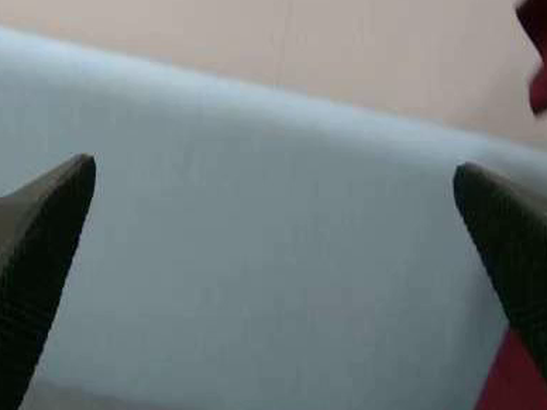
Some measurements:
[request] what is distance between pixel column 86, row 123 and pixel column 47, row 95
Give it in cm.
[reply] 5.9 cm.
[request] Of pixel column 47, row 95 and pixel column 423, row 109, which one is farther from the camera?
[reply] Pixel column 423, row 109.
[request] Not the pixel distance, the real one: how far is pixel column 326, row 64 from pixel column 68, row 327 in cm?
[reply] 51.0 cm.
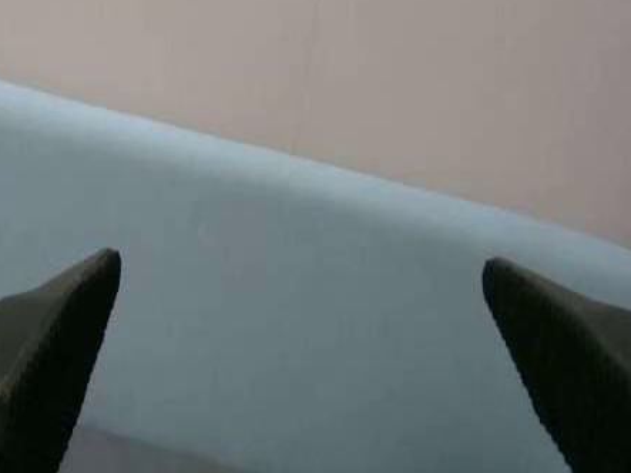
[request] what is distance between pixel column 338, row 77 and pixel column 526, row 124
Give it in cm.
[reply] 20.2 cm.
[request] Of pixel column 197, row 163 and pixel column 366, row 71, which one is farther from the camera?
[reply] Pixel column 366, row 71.
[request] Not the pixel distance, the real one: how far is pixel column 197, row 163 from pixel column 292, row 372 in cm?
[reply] 17.3 cm.
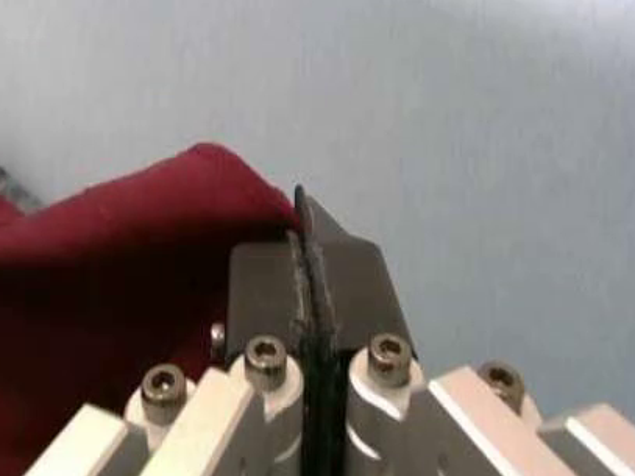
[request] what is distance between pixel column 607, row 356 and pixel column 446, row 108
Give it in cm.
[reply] 17.7 cm.
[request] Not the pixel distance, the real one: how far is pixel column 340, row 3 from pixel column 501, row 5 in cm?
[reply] 12.4 cm.
